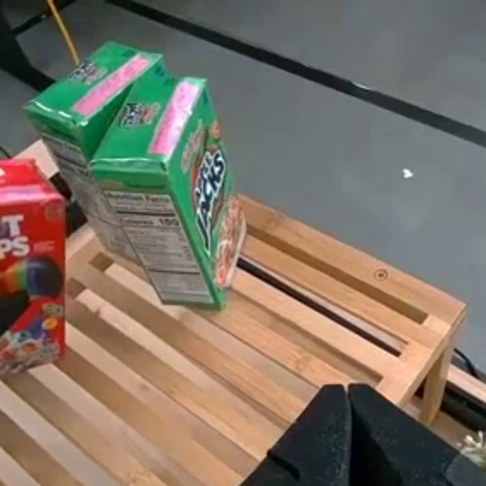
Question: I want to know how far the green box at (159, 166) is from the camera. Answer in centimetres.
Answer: 26.4 centimetres

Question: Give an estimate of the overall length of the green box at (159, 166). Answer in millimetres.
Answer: 133 millimetres

